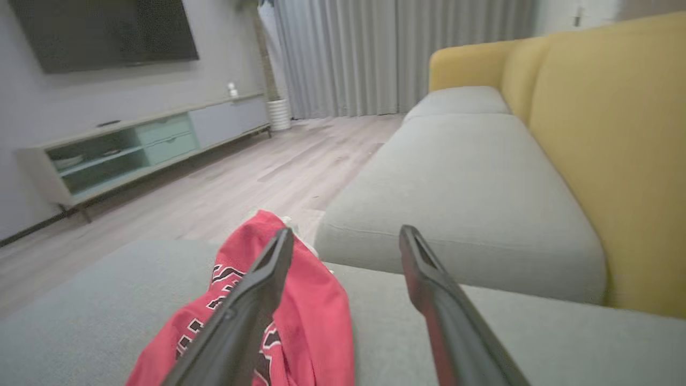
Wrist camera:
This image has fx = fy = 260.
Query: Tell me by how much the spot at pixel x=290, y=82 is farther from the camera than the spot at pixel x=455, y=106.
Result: 2.39 meters
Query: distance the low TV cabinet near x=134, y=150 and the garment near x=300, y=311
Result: 2.18 meters
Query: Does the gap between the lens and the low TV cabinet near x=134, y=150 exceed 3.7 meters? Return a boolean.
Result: false
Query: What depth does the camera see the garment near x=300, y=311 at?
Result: 0.27 meters
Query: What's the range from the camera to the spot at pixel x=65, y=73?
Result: 1.60 meters
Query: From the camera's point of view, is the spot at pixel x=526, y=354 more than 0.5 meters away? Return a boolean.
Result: false
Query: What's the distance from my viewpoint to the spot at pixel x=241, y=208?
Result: 1.52 meters
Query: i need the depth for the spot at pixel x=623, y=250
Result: 0.42 meters
